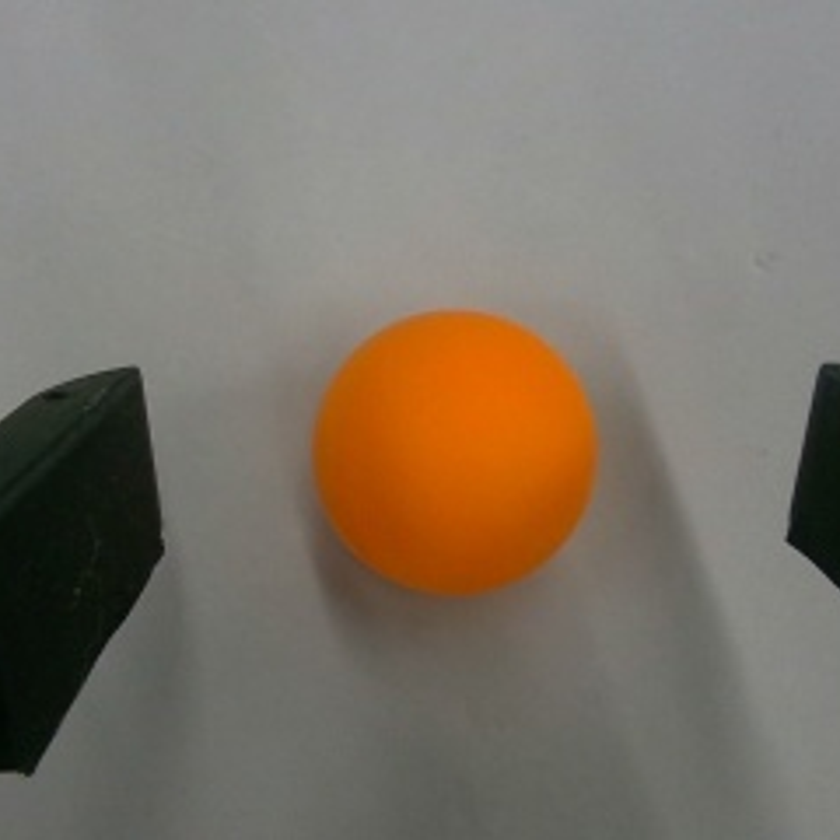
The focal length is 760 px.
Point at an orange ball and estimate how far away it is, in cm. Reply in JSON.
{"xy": [456, 449], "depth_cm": 9.3}
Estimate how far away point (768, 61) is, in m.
0.141
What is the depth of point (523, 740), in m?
0.121
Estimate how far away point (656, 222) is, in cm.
13.5
